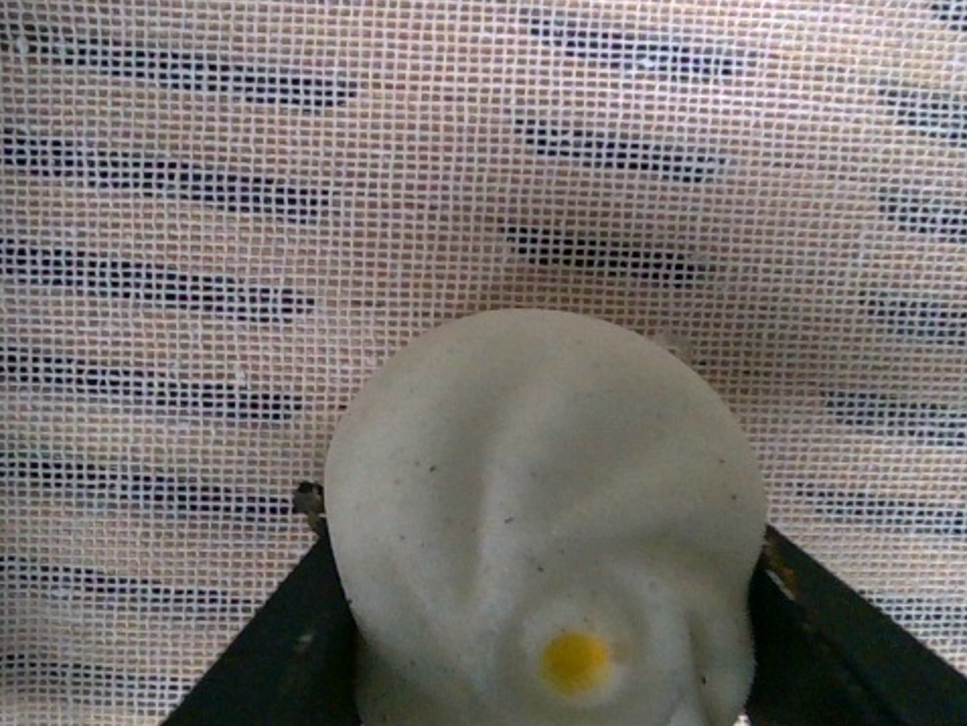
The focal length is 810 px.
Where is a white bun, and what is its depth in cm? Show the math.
Pixel: (546, 562)
Edges: (339, 572), (751, 572)
Apparent span = 751 - 339 = 412 px
Actual span: about 4.0 cm
Distance = focal length * actual span / apparent span = 810 * 4.0 / 412 = 7.9 cm
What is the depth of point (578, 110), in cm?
10.5
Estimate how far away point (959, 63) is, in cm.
10.6
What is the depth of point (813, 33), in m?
0.105
